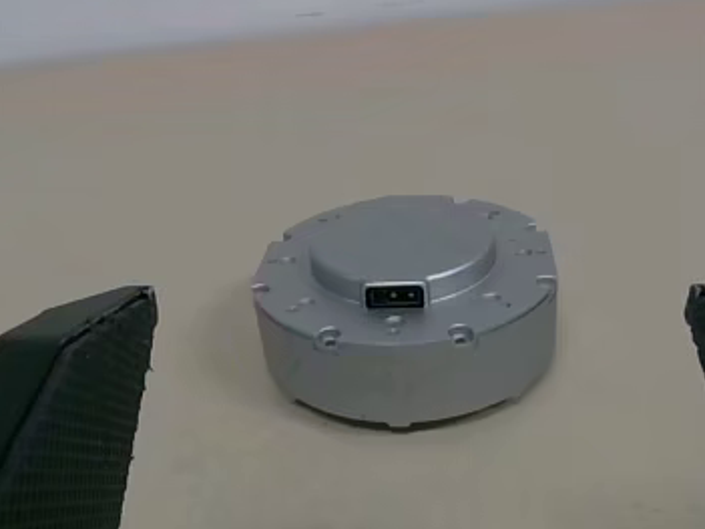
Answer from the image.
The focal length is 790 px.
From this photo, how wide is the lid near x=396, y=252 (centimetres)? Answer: 8.2 centimetres
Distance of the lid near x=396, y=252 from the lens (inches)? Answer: 8.7 inches
